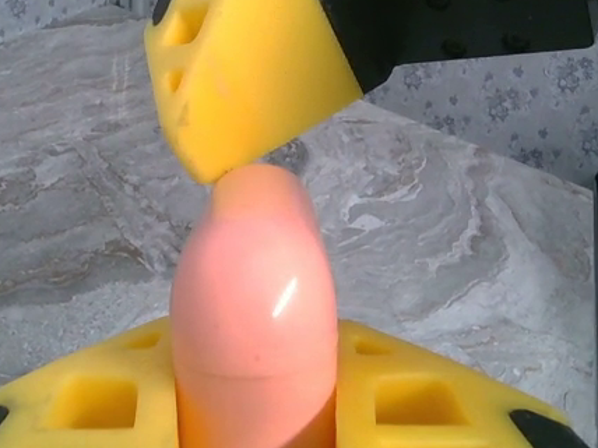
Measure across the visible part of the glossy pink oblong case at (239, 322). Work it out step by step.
Actual span ≈ 2.0 cm
Edges: (171, 322), (336, 322)
Span in pixels = 336 − 171 = 165 px
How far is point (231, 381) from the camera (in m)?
0.061
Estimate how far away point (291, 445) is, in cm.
6.3
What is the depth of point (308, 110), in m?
0.131
